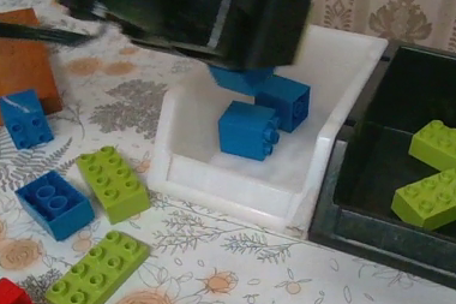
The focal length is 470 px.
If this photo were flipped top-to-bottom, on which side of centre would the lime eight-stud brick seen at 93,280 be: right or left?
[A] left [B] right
A
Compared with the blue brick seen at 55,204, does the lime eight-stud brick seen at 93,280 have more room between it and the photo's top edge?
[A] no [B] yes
B
